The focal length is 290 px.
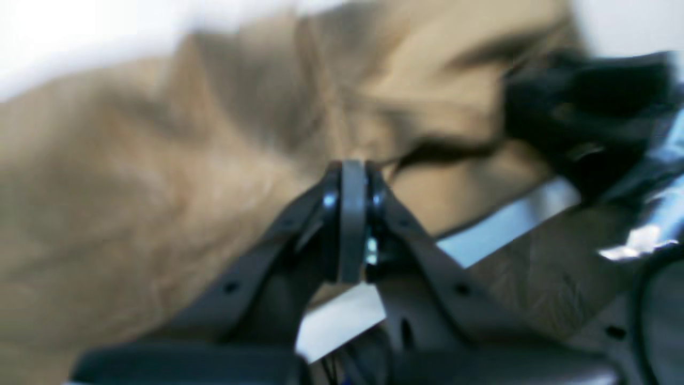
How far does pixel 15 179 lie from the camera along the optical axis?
127mm

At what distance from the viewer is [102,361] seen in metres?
0.041

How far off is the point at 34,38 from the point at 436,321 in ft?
0.621

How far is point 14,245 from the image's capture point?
0.425 feet

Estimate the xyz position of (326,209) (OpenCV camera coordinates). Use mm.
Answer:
(-7, 5, 94)

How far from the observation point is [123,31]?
131 mm

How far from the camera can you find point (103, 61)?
0.429 ft

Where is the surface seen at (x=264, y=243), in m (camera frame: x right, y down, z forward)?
(-0.022, 0.013, 0.077)

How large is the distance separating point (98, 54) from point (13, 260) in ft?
0.334

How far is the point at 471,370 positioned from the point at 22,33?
19.8 cm

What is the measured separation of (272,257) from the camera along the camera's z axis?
0.071 m

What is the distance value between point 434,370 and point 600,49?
0.298 metres

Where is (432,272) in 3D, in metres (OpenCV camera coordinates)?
(0.019, 0.018, 0.066)

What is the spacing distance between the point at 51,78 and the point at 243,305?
148 mm

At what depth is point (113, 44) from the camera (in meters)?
0.131

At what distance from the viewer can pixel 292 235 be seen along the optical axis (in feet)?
0.262

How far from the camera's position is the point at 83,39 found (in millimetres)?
127
